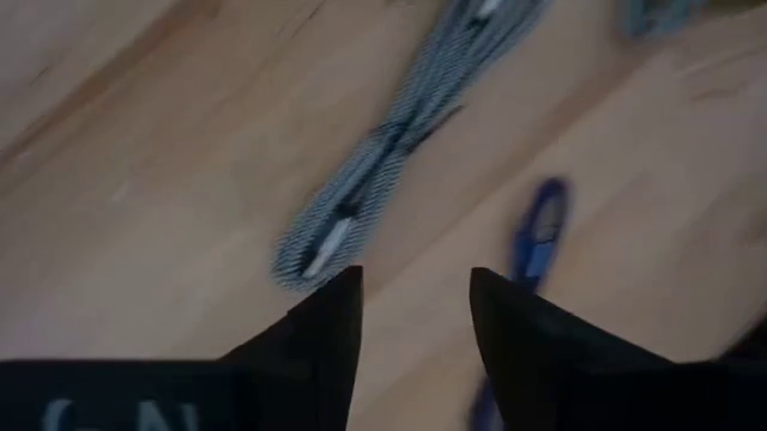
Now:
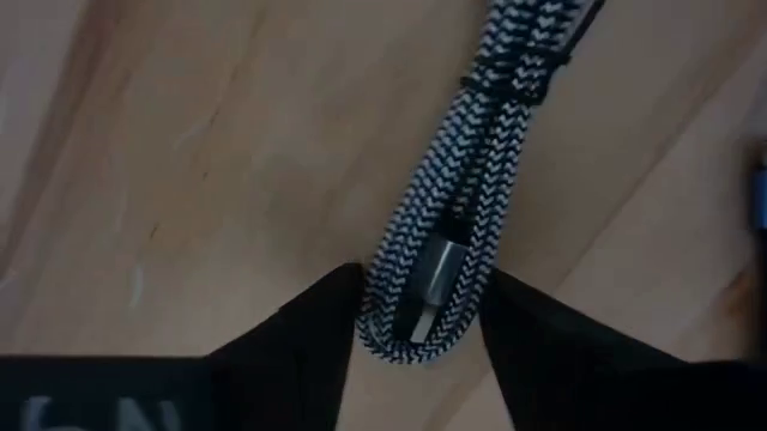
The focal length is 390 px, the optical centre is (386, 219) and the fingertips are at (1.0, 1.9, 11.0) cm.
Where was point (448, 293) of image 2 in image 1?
[336, 248]
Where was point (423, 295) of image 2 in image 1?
[319, 249]
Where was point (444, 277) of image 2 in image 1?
[335, 238]
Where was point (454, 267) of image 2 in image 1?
[343, 233]
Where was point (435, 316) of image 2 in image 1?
[324, 261]
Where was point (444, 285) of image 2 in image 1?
[335, 243]
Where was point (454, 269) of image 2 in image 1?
[343, 234]
